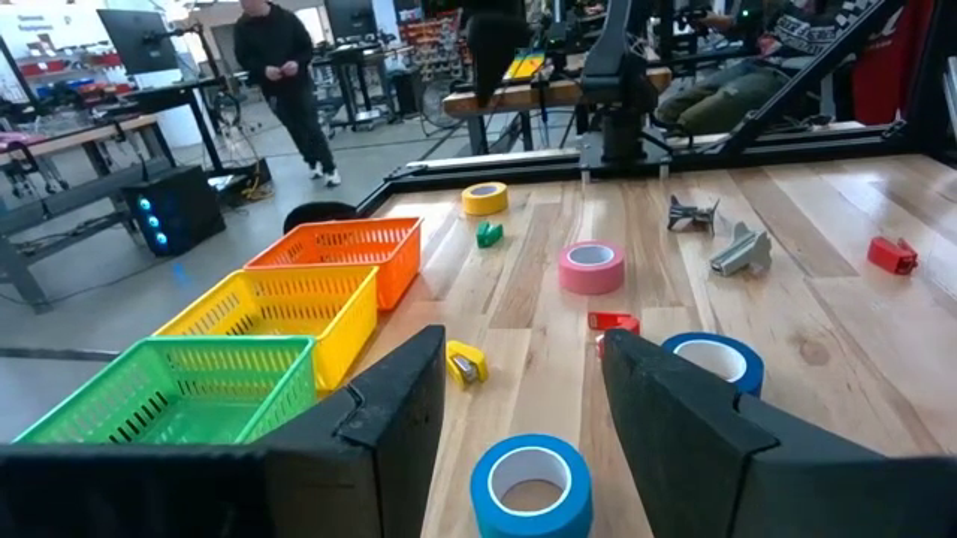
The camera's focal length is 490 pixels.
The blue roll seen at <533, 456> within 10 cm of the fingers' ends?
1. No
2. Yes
1. No
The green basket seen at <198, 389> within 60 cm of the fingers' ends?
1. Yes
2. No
1. Yes
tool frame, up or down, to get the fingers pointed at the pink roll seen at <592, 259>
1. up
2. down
2. down
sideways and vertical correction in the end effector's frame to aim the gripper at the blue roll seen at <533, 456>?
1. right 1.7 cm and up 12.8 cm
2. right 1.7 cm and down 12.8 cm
2. right 1.7 cm and down 12.8 cm
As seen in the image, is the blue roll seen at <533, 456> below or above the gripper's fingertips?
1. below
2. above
1. below
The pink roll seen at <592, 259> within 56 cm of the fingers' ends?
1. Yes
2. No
1. Yes
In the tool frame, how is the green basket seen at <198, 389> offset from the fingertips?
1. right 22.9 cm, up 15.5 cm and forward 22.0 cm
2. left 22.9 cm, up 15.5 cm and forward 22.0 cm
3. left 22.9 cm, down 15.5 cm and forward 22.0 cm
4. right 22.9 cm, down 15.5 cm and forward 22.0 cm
3. left 22.9 cm, down 15.5 cm and forward 22.0 cm
